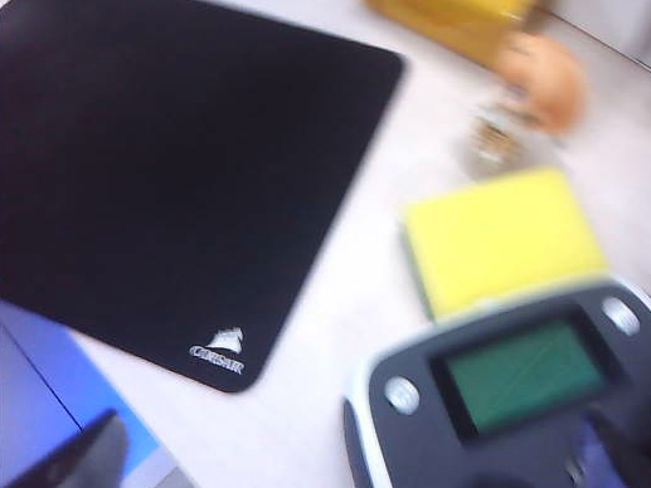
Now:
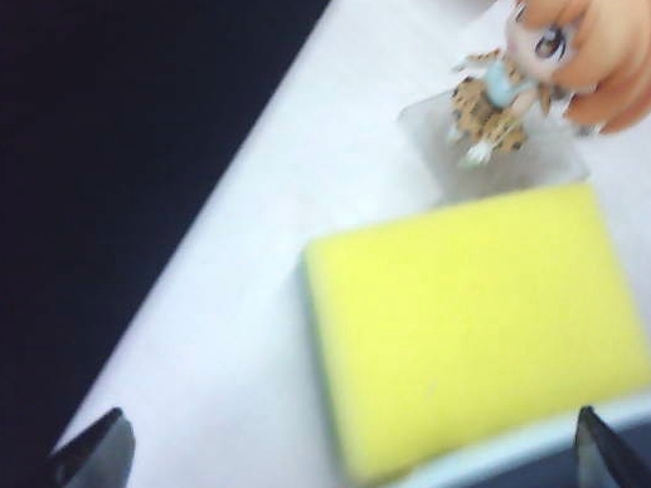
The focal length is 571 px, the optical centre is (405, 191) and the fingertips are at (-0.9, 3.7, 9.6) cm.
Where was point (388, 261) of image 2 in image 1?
[445, 211]
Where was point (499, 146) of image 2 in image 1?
[503, 152]
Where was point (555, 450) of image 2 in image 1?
[545, 293]
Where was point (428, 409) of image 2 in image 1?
[475, 281]
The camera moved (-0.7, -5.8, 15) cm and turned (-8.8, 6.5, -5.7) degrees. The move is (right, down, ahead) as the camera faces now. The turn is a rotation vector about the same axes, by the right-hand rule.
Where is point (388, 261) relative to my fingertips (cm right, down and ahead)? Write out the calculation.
Same point in image 1: (445, 211)
Lens distortion: small
Corrected for the turn = (445, 211) rotated by (8.8, -6.5, 5.7) degrees = (382, 124)
Shift in y = 124 - 261 = -137 px
Pixels from centre = 124 - 191 = -67 px
Depth = (focal length × move down - pixels from centre × move ahead) / shift = (571 × (-5.8) - (-67) × 15) / (-137) = (-3311.8 - (-1005)) / (-137) = -2306.8 / (-137) = 16.8 cm
Right of the camera = (x - centre x) × depth / focal length = (388 - 405) × 16.8 / 571 = -0.5 cm
Down from the camera = (y - centre y) × depth / focal length = (261 - 191) × 16.8 / 571 = 2.1 cm
From the fingertips = (right, down, depth) - fingertips = (-0.5, 2.1, 16.8) - (-0.9, 3.7, 9.6) = (0.4, -1.6, 7.2) cm
Between the fingers? no
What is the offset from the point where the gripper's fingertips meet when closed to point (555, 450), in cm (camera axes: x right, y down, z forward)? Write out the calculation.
Same point in image 1: (545, 293)
Lens distortion: small
Corrected for the turn = (545, 293) rotated by (8.8, -6.5, 5.7) degrees = (470, 213)
Shift in y = 213 - 450 = -237 px
Pixels from centre = 213 - 191 = 22 px
Depth = (focal length × move down - pixels from centre × move ahead) / shift = (571 × (-5.8) - 22 × 15) / (-237) = (-3311.8 - 330) / (-237) = -3641.8 / (-237) = 15.4 cm
Right of the camera = (x - centre x) × depth / focal length = (555 - 405) × 15.4 / 571 = 4.0 cm
Down from the camera = (y - centre y) × depth / focal length = (450 - 191) × 15.4 / 571 = 7.0 cm
From the fingertips = (right, down, depth) - fingertips = (4.0, 7.0, 15.4) - (-0.9, 3.7, 9.6) = (4.9, 3.3, 5.8) cm
Between the fingers? no
